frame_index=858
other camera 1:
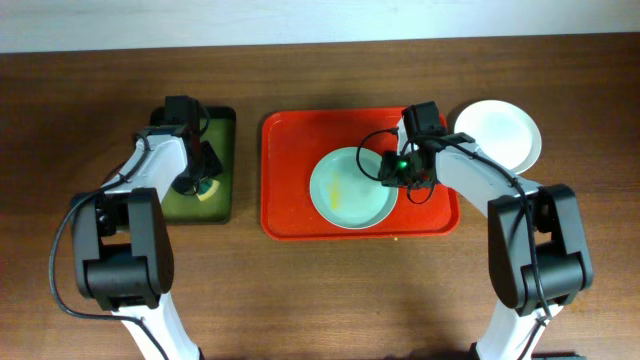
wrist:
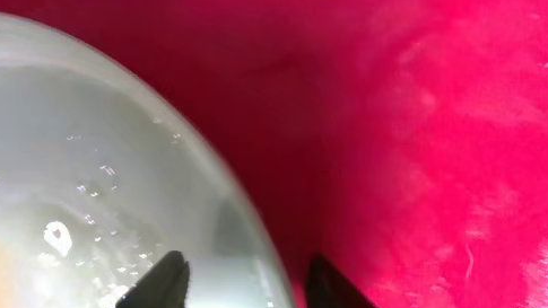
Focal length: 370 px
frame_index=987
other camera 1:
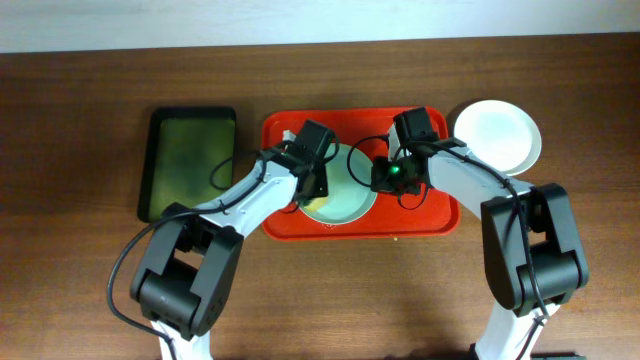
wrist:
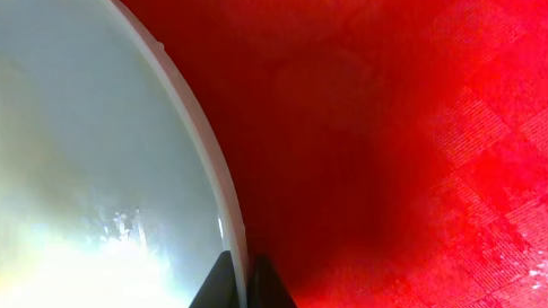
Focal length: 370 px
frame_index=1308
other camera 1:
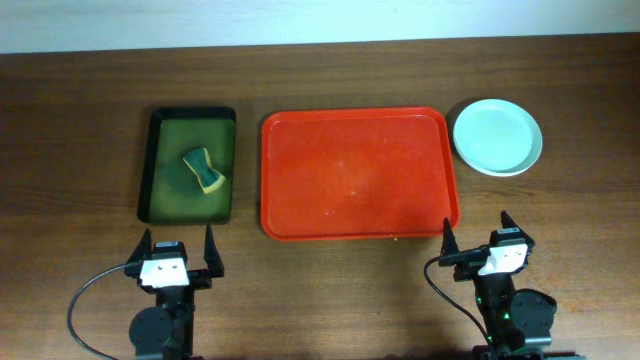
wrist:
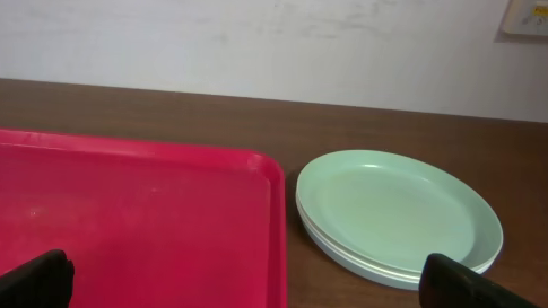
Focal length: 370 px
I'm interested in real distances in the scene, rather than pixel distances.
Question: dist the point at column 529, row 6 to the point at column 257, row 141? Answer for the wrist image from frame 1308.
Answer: That's roughly 0.427 meters.

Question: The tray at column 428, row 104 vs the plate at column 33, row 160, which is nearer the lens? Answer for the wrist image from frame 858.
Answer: The tray.

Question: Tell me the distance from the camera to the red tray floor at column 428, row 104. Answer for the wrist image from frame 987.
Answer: Depth: 0.076 meters.

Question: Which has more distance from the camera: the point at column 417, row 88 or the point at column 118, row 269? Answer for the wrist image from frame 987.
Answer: The farther one is the point at column 118, row 269.

